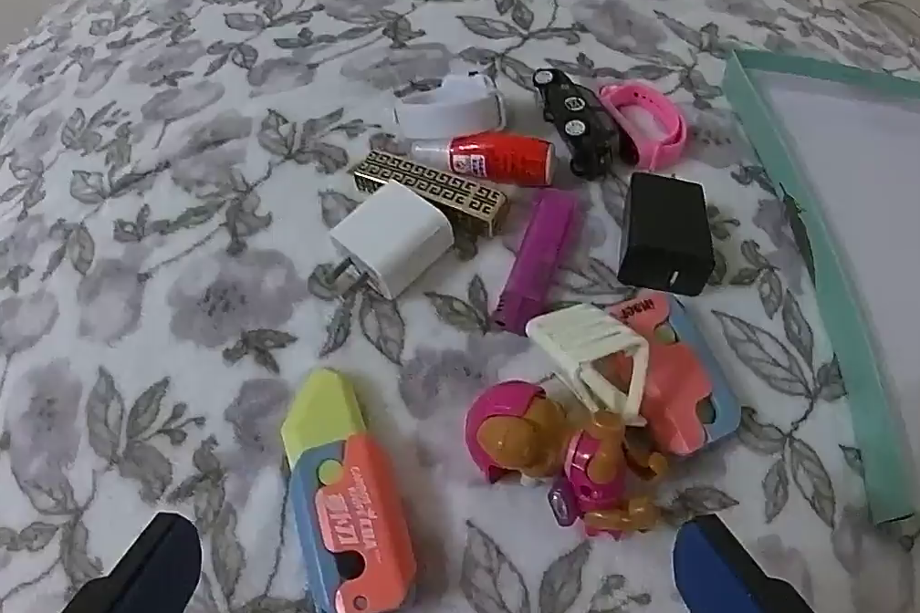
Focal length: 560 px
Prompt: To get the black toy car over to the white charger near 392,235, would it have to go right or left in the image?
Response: left

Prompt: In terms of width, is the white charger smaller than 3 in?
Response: yes

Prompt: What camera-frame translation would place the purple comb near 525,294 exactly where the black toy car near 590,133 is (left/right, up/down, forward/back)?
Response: right 1.5 in, up 3.3 in and forward 0.4 in

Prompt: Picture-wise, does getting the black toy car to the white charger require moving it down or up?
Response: down

